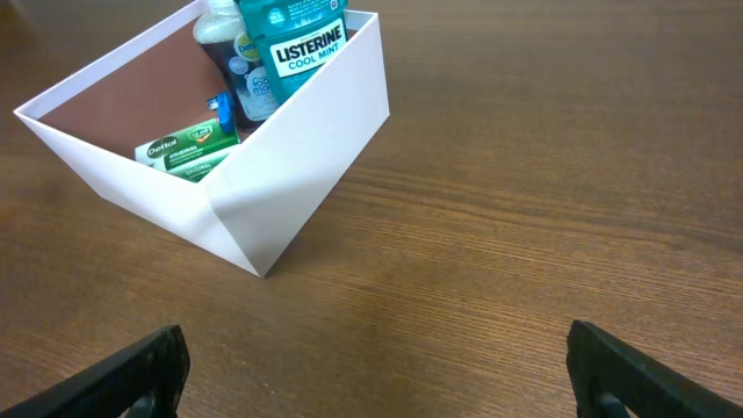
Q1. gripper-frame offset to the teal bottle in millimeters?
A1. left: 51mm, up: 76mm and forward: 210mm

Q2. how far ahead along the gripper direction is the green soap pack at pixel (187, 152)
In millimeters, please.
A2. 229mm

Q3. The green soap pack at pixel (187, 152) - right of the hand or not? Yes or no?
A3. no

